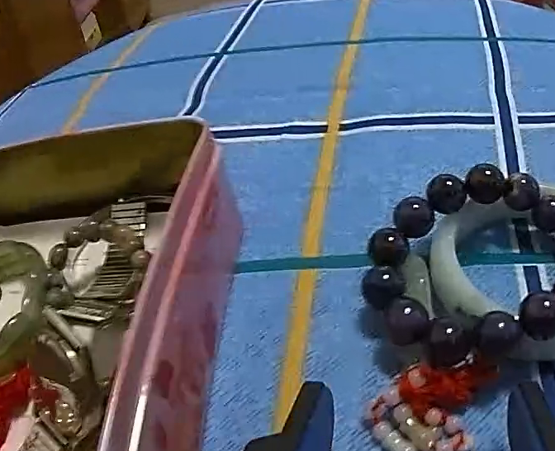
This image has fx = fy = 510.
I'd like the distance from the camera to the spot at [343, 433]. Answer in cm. Approximately 13.4 centimetres.
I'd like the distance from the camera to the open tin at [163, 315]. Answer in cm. Approximately 12.9 centimetres.
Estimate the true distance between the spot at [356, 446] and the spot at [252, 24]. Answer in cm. Approximately 27.4 centimetres.
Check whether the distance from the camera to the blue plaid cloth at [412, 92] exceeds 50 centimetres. No.
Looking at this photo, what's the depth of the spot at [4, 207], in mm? Approximately 226 millimetres.
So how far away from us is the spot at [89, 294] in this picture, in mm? Approximately 172 millimetres.
